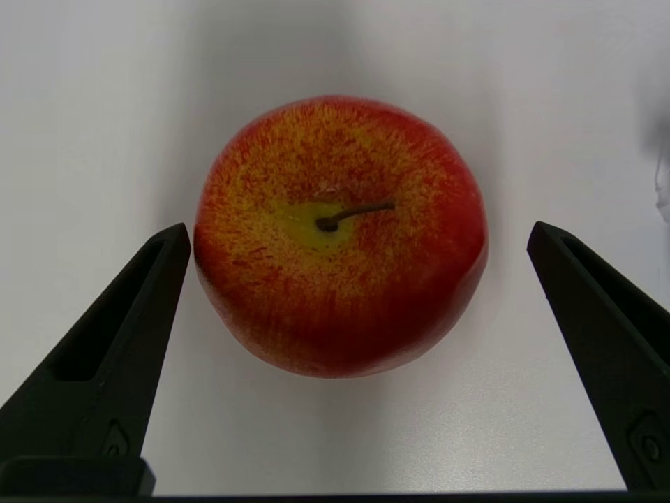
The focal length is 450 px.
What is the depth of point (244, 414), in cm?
16.8
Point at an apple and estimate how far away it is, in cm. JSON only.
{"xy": [341, 239], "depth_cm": 10.7}
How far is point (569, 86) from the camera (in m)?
0.179
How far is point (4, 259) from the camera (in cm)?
17.9
